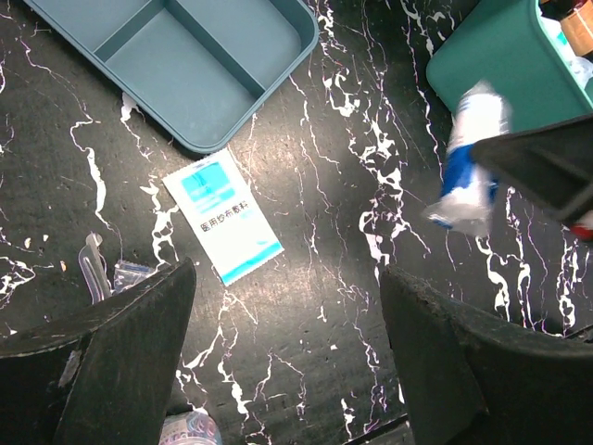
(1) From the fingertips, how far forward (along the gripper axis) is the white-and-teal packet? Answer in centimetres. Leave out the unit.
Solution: 11.7
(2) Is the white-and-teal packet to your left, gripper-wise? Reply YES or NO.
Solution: YES
